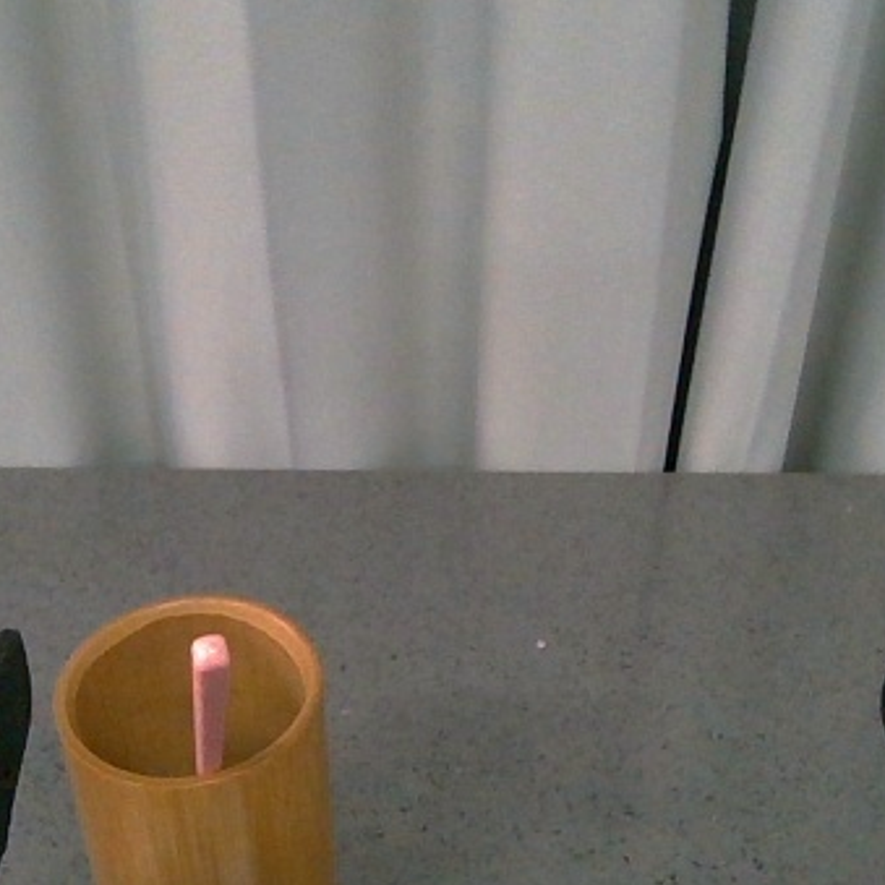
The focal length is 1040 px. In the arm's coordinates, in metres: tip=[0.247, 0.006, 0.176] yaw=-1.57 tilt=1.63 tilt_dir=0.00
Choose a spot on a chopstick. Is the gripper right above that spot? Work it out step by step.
Chopstick: at (210, 706)
Spot straight below the gripper: below the picture
Offset right in the picture ≈ -0.043 m
Offset up in the picture ≈ 0.105 m
Picture right, in the arm's axes = (cos(yaw), sin(yaw)) = (cos(-1.57), sin(-1.57)) = (0.001, -1.000)
Picture up, in the arm's axes = (-sin(yaw), cos(yaw)) = (1.000, 0.001)
Move = offset right × picture right + offset up × picture up = -0.043 × (0.001, -1.000) + 0.105 × (1.000, 0.001) = (0.105, 0.043) m
Target = tip + move = (0.247, 0.006) + (0.105, 0.043) = (0.352, 0.049) m
Distance to move = √(0.105² + 0.043²) = 0.113 m
Lined up (within 0.02 m)? 0.113 ≥ 0.02, so no
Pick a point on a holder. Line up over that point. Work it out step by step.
Holder: at (199, 823)
Spot straight below the gripper: below the picture
Offset right in the picture ≈ -0.055 m
Offset up in the picture ≈ 0.130 m
Picture right, in the arm's axes = (cos(yaw), sin(yaw)) = (cos(-1.57), sin(-1.57)) = (0.001, -1.000)
Picture up, in the arm's axes = (-sin(yaw), cos(yaw)) = (1.000, 0.001)
Move = offset right × picture right + offset up × picture up = -0.055 × (0.001, -1.000) + 0.130 × (1.000, 0.001) = (0.130, 0.055) m
Target = tip + move = (0.247, 0.006) + (0.130, 0.055) = (0.377, 0.061) m
Distance to move = √(0.130² + 0.055²) = 0.141 m
Already lined up (within 0.02 m)? 0.141 ≥ 0.02, so no
